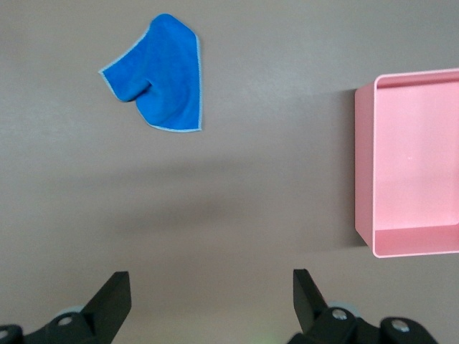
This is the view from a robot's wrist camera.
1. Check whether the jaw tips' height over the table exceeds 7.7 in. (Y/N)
Y
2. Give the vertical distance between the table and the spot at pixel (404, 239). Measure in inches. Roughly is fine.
2 in
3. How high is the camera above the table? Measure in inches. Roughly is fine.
23 in
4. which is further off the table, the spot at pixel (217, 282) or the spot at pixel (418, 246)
The spot at pixel (418, 246)
